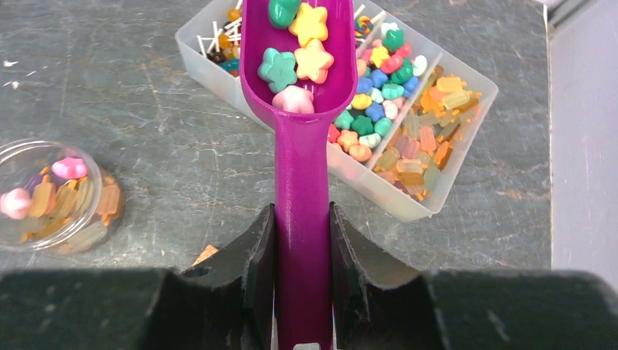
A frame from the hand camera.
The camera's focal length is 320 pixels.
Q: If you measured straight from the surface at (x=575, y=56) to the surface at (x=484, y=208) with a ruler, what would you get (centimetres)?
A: 29.0
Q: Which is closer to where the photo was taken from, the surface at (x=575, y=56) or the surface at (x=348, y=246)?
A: surface at (x=348, y=246)
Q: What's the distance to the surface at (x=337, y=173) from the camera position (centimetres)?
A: 32.3
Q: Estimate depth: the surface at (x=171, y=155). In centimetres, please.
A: 31.0
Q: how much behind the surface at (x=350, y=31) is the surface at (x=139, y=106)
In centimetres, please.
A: 15.7
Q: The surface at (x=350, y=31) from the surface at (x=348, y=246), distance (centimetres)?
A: 11.8
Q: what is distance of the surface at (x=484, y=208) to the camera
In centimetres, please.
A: 35.1
